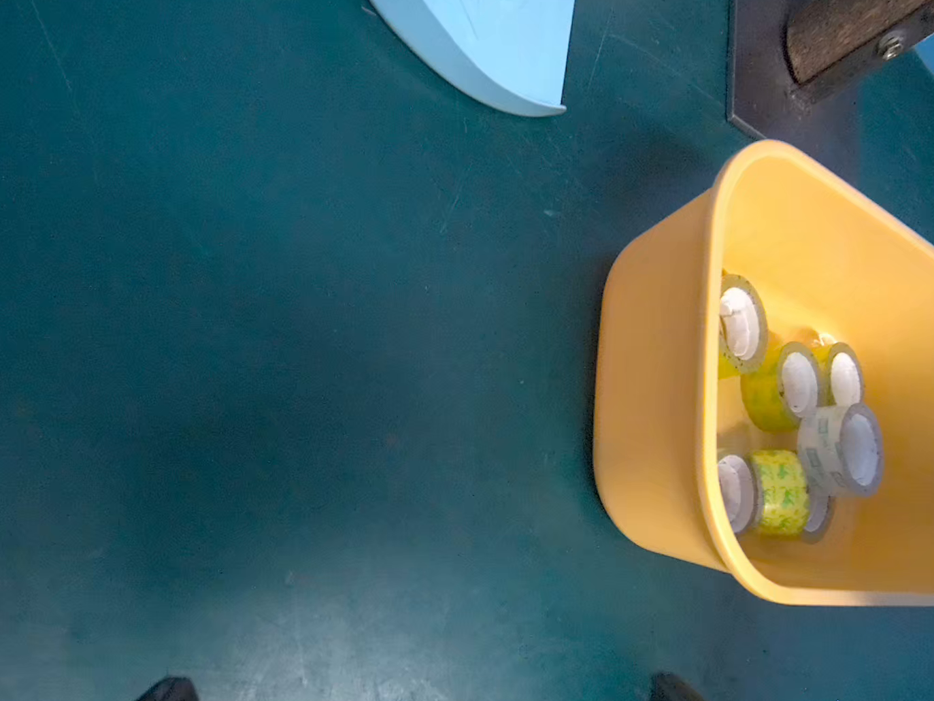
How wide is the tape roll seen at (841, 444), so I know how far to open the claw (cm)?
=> The tape roll seen at (841, 444) is roughly 4.4 centimetres across.
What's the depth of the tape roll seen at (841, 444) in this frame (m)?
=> The distance between the lens and the tape roll seen at (841, 444) is 0.223 metres.
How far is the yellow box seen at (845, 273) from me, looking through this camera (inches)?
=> The yellow box seen at (845, 273) appears at a camera distance of 9.4 inches.
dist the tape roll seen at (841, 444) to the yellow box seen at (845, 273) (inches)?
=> A string stretched from the tape roll seen at (841, 444) to the yellow box seen at (845, 273) would measure 3.4 inches.
